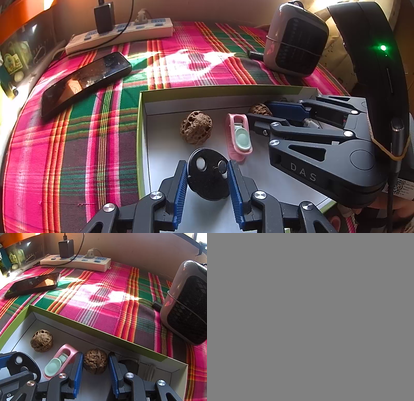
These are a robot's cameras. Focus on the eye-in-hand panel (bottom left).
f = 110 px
Which is closest to the camera between pixel column 126, row 272 and the walnut at column 95, row 363? -> The walnut at column 95, row 363.
i need the depth for pixel column 143, row 385 -> 2.4 inches.
Tell me the distance from the viewpoint to pixel column 119, row 292. -> 9.1 inches.
Looking at this photo, what's the depth of pixel column 77, row 281? -> 9.6 inches.
